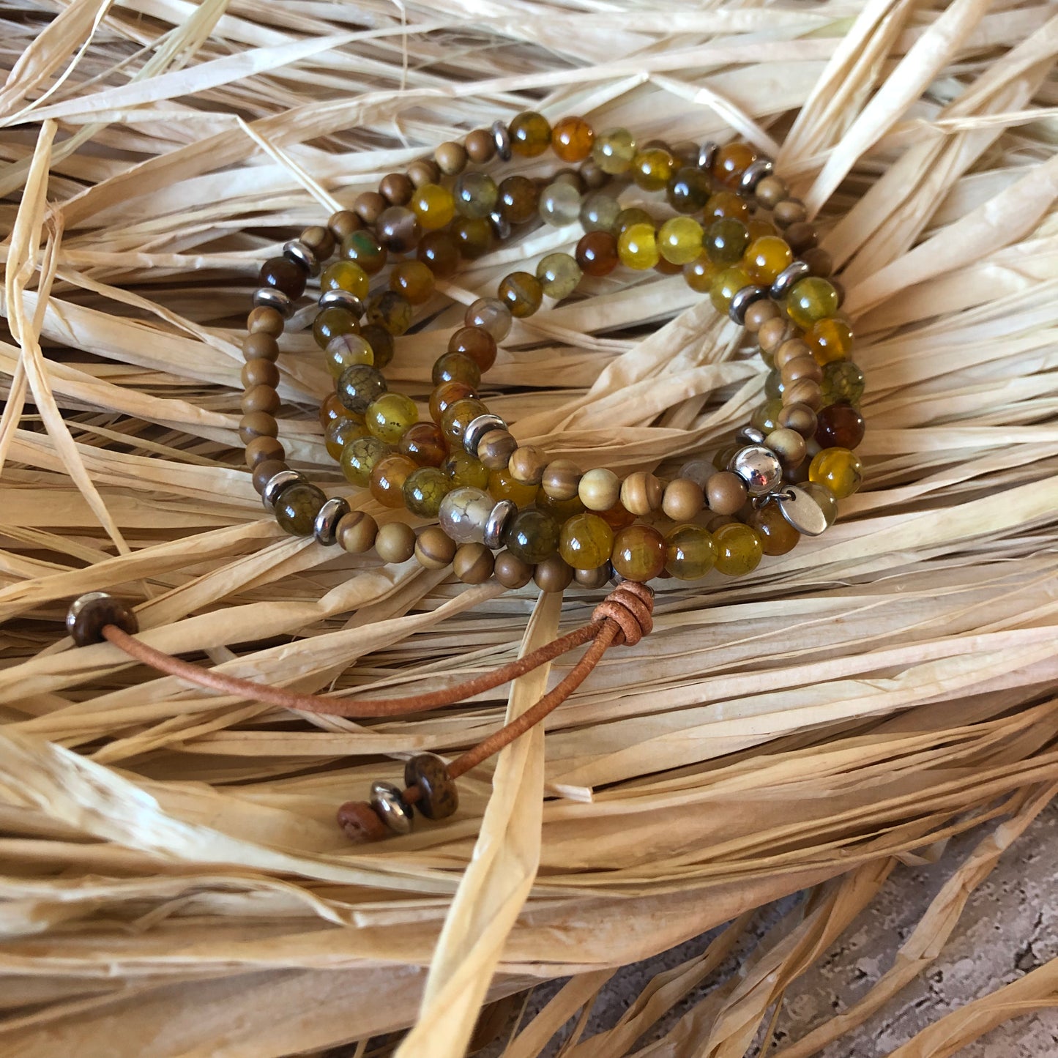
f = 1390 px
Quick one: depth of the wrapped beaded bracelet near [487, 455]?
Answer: approximately 17.7 cm
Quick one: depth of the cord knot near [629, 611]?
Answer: approximately 16.6 cm
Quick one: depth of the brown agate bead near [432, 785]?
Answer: approximately 15.3 cm
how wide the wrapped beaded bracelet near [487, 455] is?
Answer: approximately 7.0 cm
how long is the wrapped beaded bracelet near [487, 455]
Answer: approximately 10.7 cm
